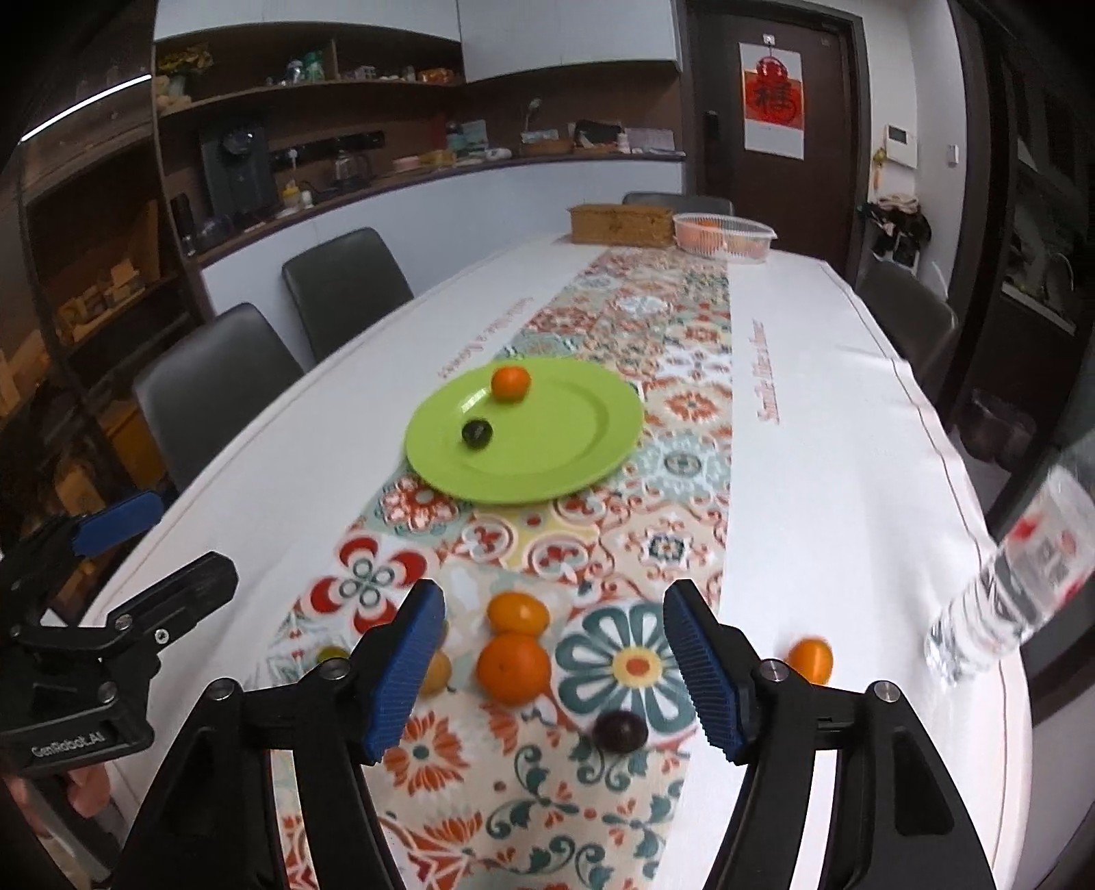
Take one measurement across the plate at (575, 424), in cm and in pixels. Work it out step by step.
Physical size: about 21.2 cm
Edge pixels: (406, 430), (640, 430)
Size in the image = 640 - 406 = 234 px
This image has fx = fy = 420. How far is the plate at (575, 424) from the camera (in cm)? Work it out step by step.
Distance from the camera = focal length * physical size / size in the image = 420 * 21.2 / 234 = 38.1 cm
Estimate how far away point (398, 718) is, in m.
0.07
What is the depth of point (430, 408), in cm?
40.6
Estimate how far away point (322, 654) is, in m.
0.22
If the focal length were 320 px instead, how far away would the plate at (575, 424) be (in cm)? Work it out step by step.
Distance from the camera = focal length * physical size / size in the image = 320 * 21.2 / 234 = 29.0 cm
